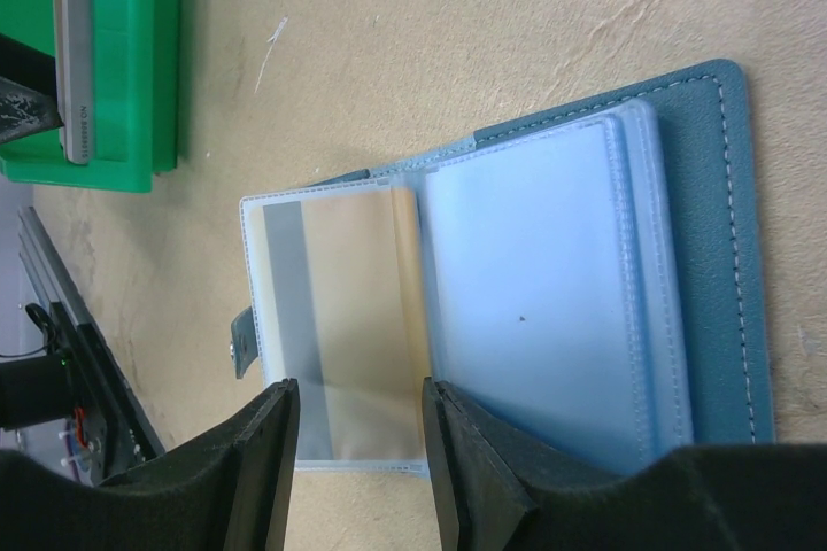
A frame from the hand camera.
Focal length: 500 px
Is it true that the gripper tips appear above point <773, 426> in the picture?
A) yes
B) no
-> A) yes
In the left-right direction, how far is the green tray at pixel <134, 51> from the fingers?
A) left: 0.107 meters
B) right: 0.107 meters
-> A) left: 0.107 meters
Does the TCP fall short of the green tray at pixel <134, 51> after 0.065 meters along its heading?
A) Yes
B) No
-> A) Yes
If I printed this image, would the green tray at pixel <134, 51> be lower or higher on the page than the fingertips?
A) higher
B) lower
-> A) higher
